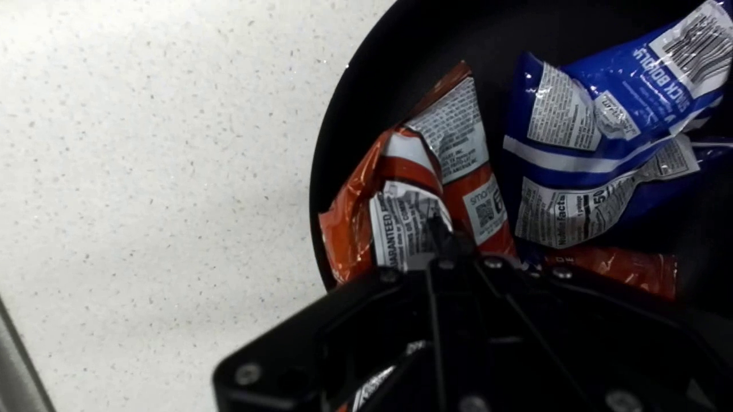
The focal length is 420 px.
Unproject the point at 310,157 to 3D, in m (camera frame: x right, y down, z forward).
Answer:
(-0.040, -0.029, 0.274)

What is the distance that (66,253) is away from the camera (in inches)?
11.56

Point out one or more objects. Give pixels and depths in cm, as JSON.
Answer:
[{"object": "orange-red bag", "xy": [412, 195], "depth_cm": 16.0}]

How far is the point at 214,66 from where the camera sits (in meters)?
0.257

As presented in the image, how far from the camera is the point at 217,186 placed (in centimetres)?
28.0

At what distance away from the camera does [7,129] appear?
0.269 meters

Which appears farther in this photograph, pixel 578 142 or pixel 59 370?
pixel 59 370

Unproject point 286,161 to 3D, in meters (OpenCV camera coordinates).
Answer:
(-0.055, -0.026, 0.274)

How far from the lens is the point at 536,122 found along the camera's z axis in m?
0.215

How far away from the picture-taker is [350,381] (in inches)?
4.28

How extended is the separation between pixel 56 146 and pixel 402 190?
245 mm

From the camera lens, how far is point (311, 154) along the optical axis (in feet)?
0.895

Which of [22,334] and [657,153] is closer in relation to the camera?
[657,153]

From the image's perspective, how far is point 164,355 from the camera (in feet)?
1.042

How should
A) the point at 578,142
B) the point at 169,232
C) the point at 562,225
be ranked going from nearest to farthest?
the point at 578,142 → the point at 562,225 → the point at 169,232

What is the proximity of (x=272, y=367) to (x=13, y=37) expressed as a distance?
11.39 inches

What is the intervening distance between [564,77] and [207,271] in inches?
10.11

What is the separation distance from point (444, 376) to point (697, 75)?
0.220 m
